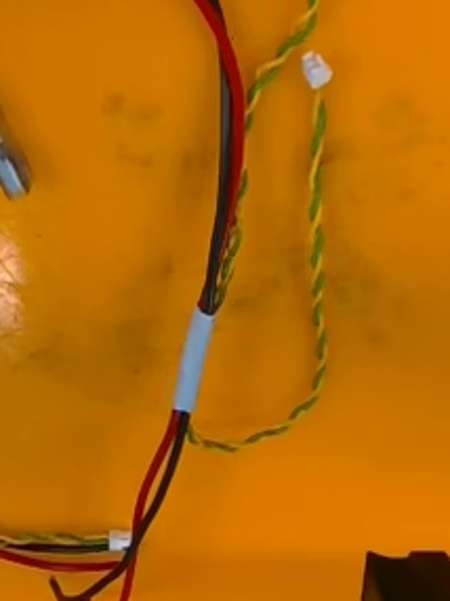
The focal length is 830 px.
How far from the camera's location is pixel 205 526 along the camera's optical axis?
21.2cm

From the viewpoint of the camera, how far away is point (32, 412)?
0.189 metres

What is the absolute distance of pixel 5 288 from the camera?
6.56 inches

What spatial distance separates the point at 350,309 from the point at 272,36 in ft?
0.195

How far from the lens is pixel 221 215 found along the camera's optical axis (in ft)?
0.483

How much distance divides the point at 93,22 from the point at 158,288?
56mm

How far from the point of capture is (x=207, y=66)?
13.5 centimetres

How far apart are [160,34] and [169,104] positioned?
13 millimetres

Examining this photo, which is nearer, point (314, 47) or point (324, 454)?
point (314, 47)

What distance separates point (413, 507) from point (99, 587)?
0.083 meters

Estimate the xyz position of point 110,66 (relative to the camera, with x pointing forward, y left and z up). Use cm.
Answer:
(13.5, 1.9, 3.9)

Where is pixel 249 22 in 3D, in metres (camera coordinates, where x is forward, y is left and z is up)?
(0.130, -0.004, 0.045)

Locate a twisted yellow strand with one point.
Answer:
[318, 196]

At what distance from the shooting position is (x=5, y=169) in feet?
0.463

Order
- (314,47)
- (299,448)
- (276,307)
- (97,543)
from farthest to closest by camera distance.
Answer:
(97,543)
(299,448)
(276,307)
(314,47)

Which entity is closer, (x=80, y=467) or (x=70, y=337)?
(x=70, y=337)

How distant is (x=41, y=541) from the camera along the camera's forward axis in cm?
21.8

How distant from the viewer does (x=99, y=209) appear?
15.4cm
